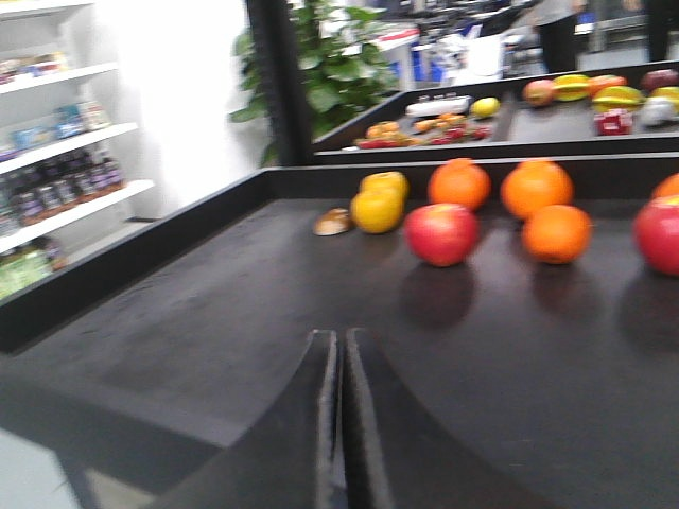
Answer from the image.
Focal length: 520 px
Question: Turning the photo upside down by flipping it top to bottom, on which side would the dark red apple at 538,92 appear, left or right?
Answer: Right

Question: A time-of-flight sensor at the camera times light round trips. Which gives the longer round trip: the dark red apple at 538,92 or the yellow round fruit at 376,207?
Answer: The dark red apple

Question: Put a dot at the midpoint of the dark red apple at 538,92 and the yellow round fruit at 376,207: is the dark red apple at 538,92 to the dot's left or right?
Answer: Right

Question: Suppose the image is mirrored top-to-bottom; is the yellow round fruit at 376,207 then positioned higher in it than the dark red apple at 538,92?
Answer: Yes

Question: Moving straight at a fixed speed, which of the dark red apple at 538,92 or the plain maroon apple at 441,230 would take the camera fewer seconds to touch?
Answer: The plain maroon apple

